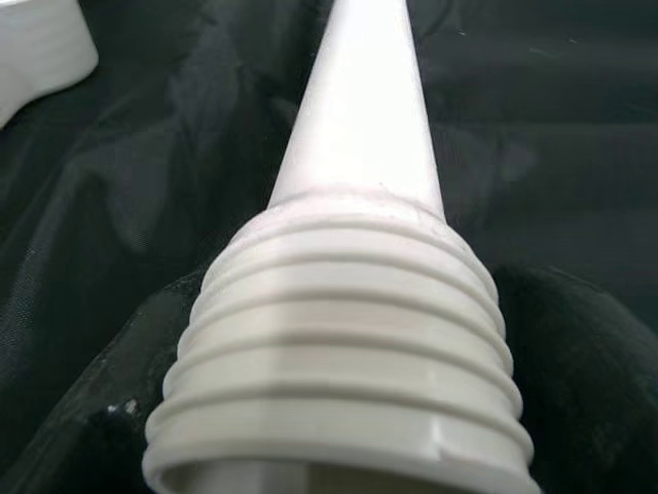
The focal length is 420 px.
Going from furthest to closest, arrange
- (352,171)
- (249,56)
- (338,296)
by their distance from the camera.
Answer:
(249,56) → (352,171) → (338,296)

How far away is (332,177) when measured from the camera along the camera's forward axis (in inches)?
2.99

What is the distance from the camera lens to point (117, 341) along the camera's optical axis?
0.210 ft

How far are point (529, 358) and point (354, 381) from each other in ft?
0.121

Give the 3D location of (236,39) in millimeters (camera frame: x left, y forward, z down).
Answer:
(45, 198, -97)

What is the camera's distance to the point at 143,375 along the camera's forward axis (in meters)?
0.059

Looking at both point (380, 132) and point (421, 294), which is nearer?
point (421, 294)

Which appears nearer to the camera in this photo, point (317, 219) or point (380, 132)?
point (317, 219)

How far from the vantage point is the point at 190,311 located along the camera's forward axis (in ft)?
0.226

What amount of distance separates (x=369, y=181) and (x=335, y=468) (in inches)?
1.85

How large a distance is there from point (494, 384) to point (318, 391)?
0.023 m

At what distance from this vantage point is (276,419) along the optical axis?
0.048m

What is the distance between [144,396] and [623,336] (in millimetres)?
69

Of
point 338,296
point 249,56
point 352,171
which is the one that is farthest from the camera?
point 249,56

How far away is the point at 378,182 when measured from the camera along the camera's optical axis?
75mm

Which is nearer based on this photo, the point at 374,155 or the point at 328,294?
the point at 328,294

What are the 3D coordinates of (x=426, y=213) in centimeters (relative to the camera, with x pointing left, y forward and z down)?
(-1.5, 6.5, -0.4)

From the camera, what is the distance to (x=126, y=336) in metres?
0.064

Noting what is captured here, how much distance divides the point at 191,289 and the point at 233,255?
0.59 inches

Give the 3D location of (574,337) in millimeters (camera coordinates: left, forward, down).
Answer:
(-37, 63, 15)

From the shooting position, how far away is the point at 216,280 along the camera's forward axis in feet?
0.202

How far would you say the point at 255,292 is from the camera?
56 millimetres
